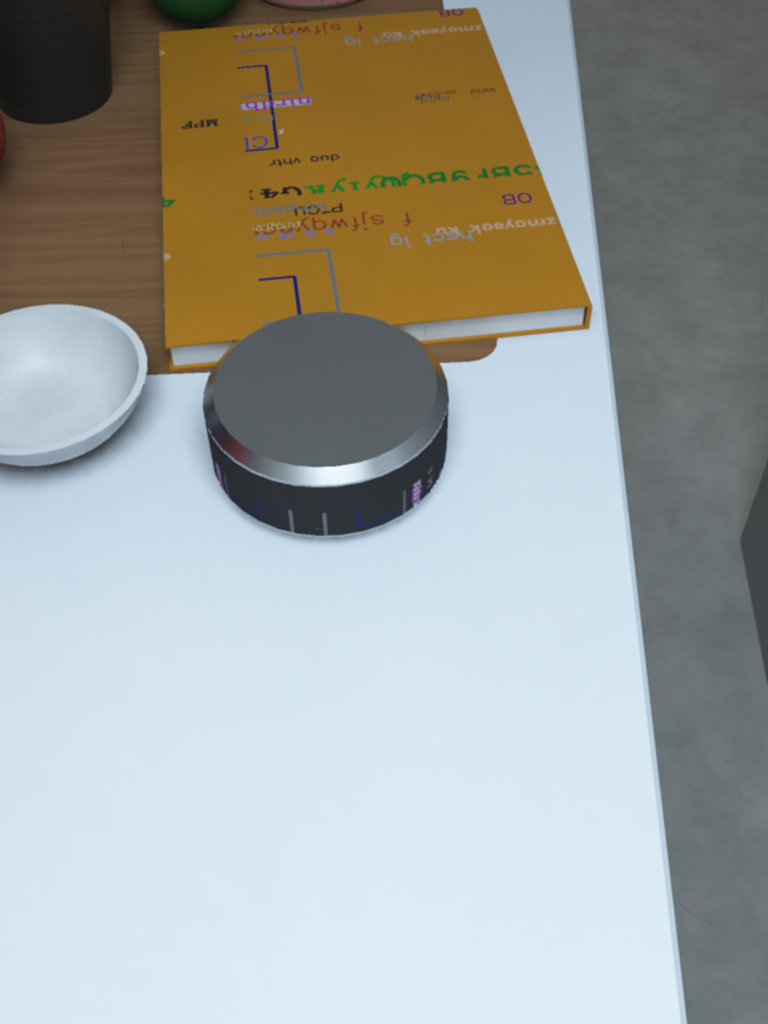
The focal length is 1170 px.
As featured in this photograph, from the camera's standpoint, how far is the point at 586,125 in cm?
175.9

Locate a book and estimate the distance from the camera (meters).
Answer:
(353, 185), 0.513 meters

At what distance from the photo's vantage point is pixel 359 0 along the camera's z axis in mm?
643

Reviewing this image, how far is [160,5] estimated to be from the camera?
2.000 feet

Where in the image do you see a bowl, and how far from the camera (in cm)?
[64, 381], 44.7 cm

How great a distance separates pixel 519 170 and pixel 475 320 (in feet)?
0.326

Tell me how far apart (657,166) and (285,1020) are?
1.582 metres

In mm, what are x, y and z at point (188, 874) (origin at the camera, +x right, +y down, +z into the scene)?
(-54, 101, 324)

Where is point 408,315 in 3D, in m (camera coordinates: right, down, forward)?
(0.010, -0.077, 0.456)

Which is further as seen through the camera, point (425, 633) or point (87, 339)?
point (87, 339)

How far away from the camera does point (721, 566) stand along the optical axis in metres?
1.217

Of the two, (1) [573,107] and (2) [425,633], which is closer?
(2) [425,633]

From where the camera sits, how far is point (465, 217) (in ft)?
1.630

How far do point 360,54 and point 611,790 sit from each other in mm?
405

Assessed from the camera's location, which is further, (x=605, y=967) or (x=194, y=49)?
(x=194, y=49)

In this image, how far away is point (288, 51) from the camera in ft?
1.932

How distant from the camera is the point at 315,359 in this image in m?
0.409

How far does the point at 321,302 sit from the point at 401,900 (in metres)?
0.239

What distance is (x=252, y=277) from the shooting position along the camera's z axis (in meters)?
0.473
